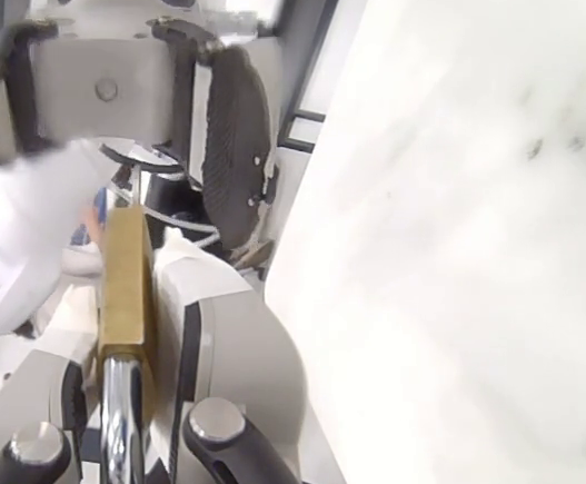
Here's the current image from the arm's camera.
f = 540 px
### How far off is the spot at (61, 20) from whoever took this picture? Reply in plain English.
Looking through the camera, the spot at (61, 20) is about 19.8 cm away.

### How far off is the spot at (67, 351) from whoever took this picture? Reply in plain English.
Looking through the camera, the spot at (67, 351) is about 9.3 cm away.

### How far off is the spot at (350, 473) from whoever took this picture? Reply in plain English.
Looking through the camera, the spot at (350, 473) is about 40.1 cm away.

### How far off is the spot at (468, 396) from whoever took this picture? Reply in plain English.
Looking through the camera, the spot at (468, 396) is about 31.5 cm away.

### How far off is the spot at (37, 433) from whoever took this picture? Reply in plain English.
Looking through the camera, the spot at (37, 433) is about 7.3 cm away.

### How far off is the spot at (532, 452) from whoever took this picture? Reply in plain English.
Looking through the camera, the spot at (532, 452) is about 26.9 cm away.

